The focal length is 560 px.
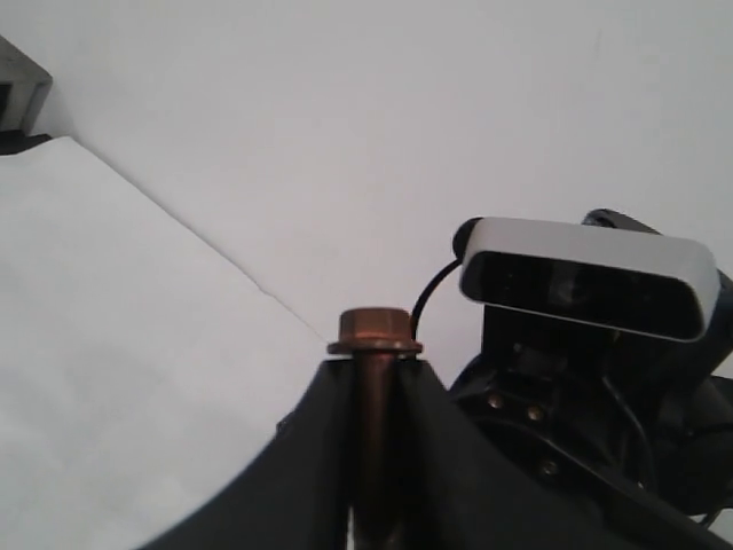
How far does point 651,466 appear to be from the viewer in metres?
0.176

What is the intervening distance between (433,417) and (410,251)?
0.565 meters

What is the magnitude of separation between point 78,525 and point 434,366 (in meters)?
0.427

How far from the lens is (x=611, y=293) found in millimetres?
151

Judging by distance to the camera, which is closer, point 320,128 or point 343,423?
point 343,423

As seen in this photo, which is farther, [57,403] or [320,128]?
[320,128]

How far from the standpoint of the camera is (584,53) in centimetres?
53.9

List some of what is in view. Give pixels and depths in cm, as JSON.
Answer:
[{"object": "copper-coloured bolt", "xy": [375, 330], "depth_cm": 11.2}]

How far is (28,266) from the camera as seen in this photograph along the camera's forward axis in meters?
0.516

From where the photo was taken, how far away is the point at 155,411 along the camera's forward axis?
487mm

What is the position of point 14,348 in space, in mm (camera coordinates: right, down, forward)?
(-276, 77, 447)

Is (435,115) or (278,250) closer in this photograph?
(435,115)

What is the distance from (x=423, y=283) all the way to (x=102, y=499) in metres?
0.387

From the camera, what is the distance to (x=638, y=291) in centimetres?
14.5

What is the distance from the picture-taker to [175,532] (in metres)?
0.062

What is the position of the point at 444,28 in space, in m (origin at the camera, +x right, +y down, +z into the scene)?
(0.077, -0.219, 0.560)

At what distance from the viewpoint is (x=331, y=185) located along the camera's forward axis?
0.647 metres
